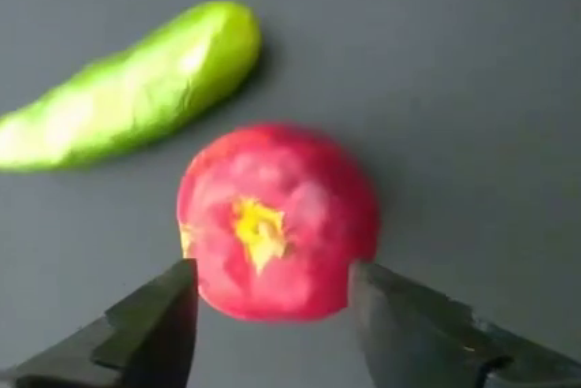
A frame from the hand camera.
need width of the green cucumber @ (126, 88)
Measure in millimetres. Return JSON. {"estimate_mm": 44}
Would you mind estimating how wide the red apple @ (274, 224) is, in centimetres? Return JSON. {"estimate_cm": 7.2}
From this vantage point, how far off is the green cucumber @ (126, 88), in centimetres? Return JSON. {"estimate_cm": 19.6}
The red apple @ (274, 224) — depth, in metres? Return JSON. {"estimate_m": 0.144}
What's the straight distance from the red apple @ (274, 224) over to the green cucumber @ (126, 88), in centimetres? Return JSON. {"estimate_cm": 10.0}
